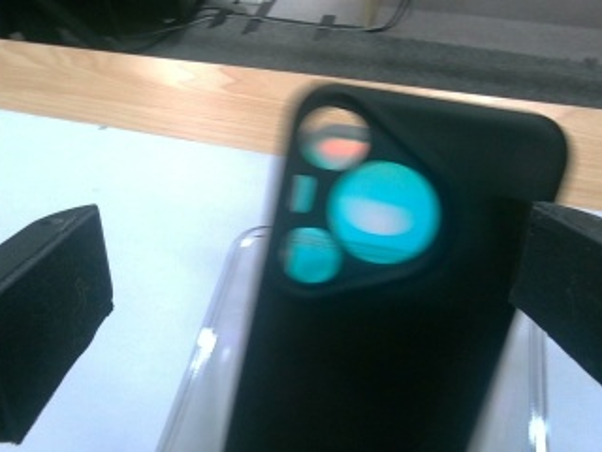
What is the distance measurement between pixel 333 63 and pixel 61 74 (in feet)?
3.831

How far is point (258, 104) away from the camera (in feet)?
1.038

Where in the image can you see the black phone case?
[396, 311]

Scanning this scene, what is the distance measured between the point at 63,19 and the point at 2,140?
1.275 metres

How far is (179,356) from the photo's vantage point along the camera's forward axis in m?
0.198

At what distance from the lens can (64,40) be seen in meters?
1.324

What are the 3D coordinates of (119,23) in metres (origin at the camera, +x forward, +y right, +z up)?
(1.396, -0.637, 0.710)

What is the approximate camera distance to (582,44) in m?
1.360

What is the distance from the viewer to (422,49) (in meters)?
1.399

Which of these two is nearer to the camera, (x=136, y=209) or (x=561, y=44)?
(x=136, y=209)

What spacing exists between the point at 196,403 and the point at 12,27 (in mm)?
1506

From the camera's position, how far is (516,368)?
0.601 feet

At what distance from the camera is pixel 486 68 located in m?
1.336

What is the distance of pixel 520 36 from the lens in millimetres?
1396

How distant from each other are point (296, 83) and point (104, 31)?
4.490ft

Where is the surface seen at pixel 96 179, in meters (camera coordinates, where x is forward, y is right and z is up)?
(0.262, -0.134, 0.030)

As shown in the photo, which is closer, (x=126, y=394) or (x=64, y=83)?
(x=126, y=394)

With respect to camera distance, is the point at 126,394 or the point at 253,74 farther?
the point at 253,74
